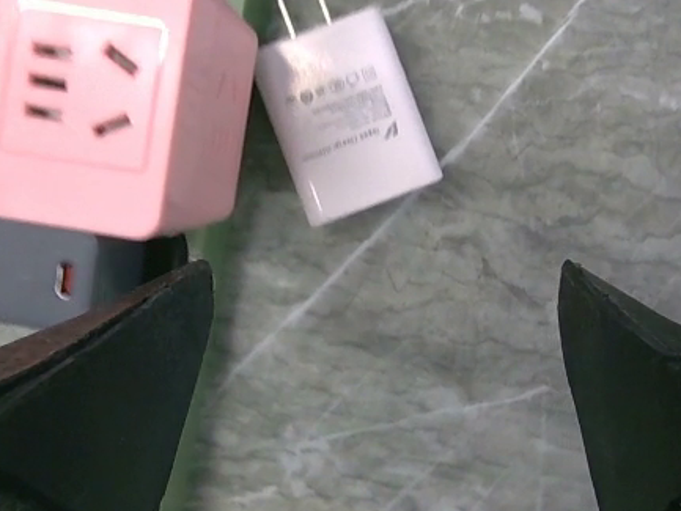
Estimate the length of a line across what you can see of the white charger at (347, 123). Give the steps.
Actual size ≈ 5.8 cm
Edges: (312, 28), (377, 204)
Size in pixels = sqrt((377 - 312)^2 + (204 - 28)^2) = 188 px
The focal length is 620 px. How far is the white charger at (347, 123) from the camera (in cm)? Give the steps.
Distance = focal length * actual size / size in pixels = 620 * 5.8 / 188 = 19.1 cm
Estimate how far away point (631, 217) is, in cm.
22.2
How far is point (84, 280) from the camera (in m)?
0.154
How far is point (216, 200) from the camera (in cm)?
16.4
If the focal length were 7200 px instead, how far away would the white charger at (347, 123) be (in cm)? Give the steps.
Distance = focal length * actual size / size in pixels = 7200 * 5.8 / 188 = 222.1 cm
